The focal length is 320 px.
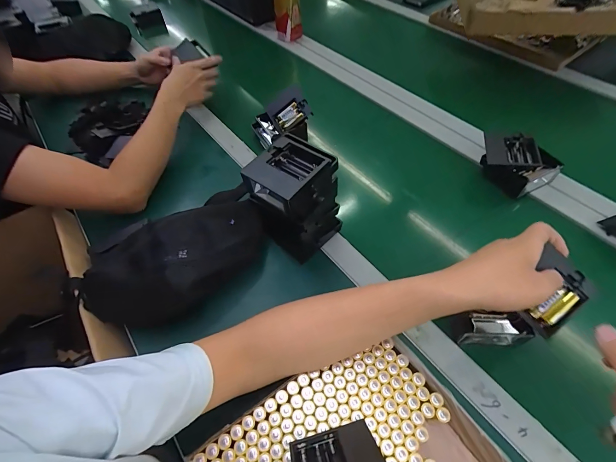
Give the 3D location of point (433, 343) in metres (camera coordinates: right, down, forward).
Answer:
(0.166, 0.149, 0.423)

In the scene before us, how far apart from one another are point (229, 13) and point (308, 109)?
95.4 centimetres

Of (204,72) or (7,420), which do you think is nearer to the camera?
(7,420)

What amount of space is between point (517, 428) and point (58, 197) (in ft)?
2.443

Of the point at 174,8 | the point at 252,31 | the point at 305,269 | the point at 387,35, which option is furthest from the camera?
the point at 174,8

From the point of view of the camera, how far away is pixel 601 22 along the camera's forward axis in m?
0.665

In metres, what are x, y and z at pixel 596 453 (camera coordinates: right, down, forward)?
(0.334, 0.257, 0.370)

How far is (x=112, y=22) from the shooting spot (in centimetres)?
104.7

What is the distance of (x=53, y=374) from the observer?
9.89 inches

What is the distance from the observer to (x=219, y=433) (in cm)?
33.8

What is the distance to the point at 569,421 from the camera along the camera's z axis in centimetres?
39.4

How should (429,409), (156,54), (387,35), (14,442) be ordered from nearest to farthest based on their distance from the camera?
(14,442)
(429,409)
(156,54)
(387,35)

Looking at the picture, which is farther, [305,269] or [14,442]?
[305,269]

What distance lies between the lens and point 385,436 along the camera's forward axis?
324 millimetres

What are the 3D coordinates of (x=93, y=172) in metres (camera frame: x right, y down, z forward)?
(-0.372, -0.102, 0.556)

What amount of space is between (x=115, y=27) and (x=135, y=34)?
0.294 meters

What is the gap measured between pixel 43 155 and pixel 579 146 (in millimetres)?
1241

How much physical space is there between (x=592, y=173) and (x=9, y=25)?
67.88 inches

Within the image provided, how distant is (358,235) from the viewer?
163.5 centimetres

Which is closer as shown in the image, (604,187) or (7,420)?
(7,420)

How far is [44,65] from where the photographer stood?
85.2 cm

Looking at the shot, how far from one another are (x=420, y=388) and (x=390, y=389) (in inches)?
1.26

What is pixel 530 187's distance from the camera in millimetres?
560
